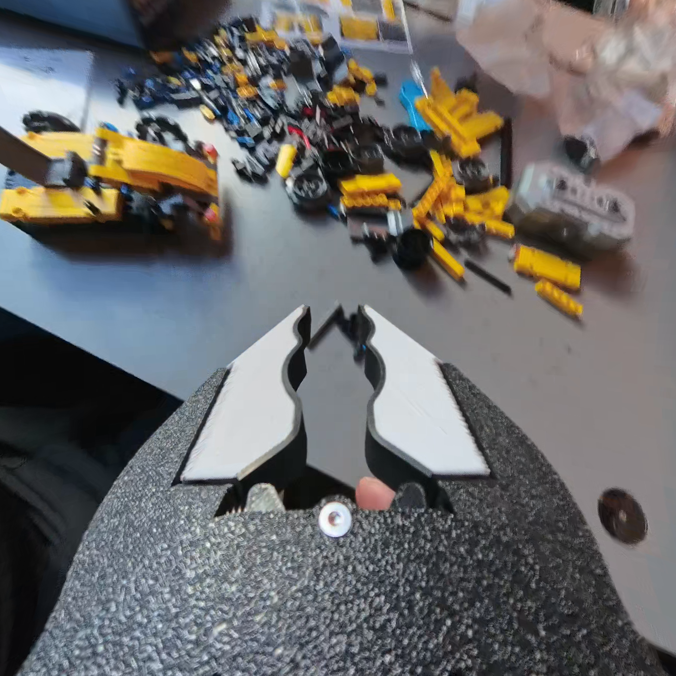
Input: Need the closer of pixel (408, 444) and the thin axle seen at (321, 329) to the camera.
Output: Pixel (408, 444).
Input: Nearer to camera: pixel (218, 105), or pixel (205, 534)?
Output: Pixel (205, 534).
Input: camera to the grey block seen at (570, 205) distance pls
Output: 24.8 centimeters.
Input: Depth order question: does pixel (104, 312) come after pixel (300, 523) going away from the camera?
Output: Yep.
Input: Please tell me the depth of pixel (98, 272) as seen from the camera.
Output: 21.9 centimeters.
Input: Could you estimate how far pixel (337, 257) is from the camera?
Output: 24.6 centimeters.
